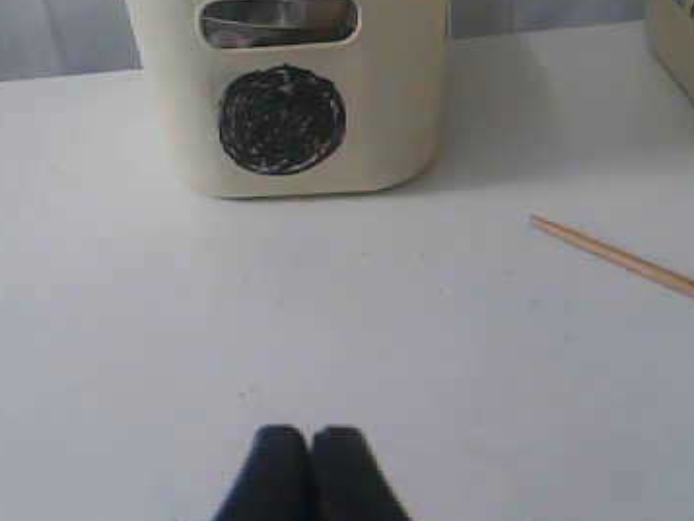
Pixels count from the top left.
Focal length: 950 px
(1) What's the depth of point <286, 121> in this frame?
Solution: Close to 49 cm.
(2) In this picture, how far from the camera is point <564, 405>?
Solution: The camera is 38 cm from point <564, 405>.
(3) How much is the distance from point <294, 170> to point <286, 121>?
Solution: Close to 3 cm.
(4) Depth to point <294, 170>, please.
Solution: Its depth is about 51 cm.
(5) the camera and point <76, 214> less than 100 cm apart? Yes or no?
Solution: Yes
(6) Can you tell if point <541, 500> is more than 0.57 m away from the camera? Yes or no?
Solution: No
